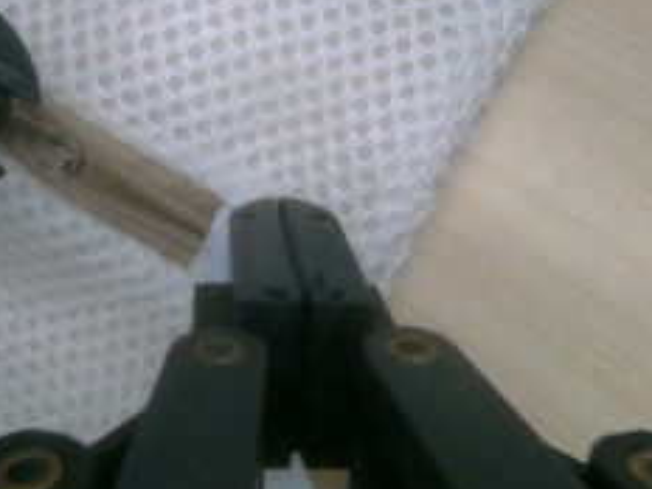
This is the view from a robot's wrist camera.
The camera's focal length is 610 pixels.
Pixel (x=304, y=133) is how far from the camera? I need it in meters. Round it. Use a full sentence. Relative to the camera, pixel (x=304, y=133) sits at a depth of 0.11m.
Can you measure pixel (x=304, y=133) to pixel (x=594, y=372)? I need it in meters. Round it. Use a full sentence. The distance from pixel (x=304, y=133) to pixel (x=594, y=372) is 0.06m.
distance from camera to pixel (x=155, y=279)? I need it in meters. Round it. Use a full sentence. The camera's distance to pixel (x=155, y=279) comes out to 0.11m.
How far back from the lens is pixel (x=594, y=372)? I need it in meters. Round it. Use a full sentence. The range from the camera to pixel (x=594, y=372) is 0.11m.
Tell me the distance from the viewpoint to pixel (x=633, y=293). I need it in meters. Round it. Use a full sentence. The camera sees pixel (x=633, y=293) at a depth of 0.11m.
